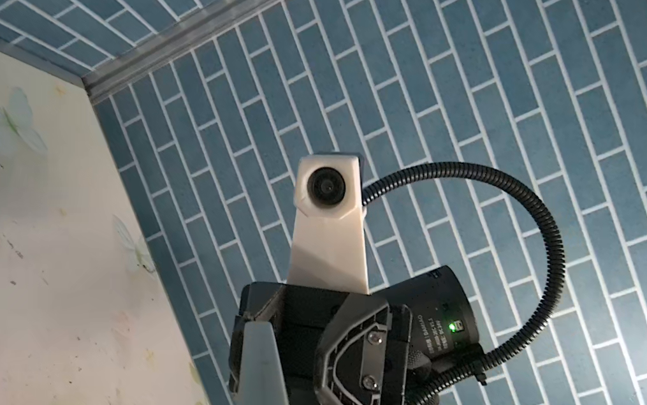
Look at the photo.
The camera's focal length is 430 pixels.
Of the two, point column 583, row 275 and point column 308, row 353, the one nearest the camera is point column 308, row 353.
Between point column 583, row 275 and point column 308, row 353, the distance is 625 mm.
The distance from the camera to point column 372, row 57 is 713 mm.
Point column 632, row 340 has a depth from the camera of 702 mm.
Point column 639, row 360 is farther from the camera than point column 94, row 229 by 181 mm.
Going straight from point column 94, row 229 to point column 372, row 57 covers 478 mm.
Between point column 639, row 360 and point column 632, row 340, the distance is 30 mm.
